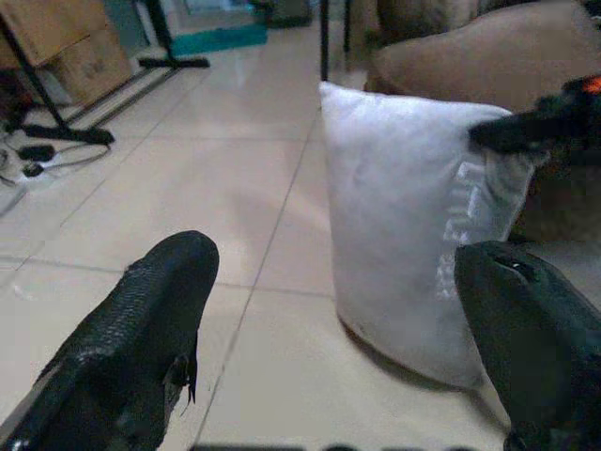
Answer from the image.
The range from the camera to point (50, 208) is 103 centimetres.
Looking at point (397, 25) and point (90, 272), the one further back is point (90, 272).
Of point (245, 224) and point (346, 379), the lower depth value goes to point (346, 379).
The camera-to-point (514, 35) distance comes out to 55 centimetres.
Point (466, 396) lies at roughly 58 centimetres from the camera.
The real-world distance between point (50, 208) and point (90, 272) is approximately 32 centimetres.
